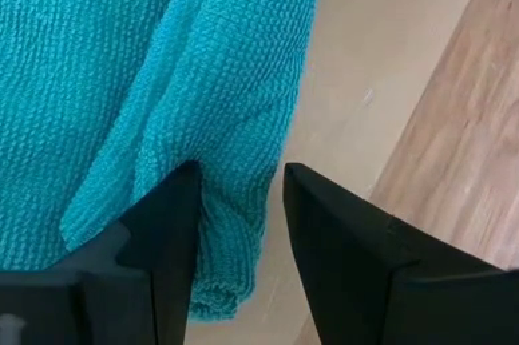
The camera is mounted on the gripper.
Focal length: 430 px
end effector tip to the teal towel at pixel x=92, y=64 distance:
4.7cm.
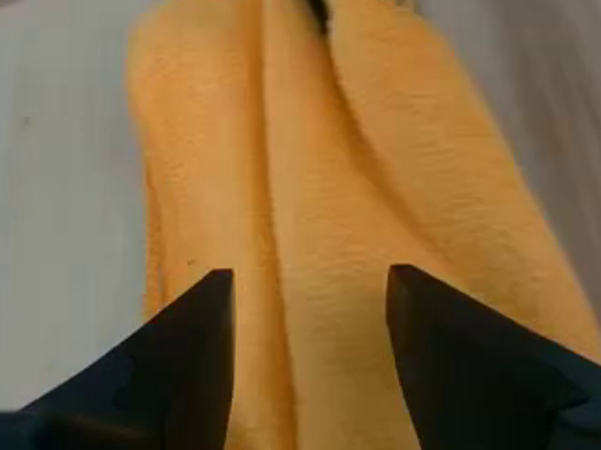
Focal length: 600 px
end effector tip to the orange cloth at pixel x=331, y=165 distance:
3.5cm.
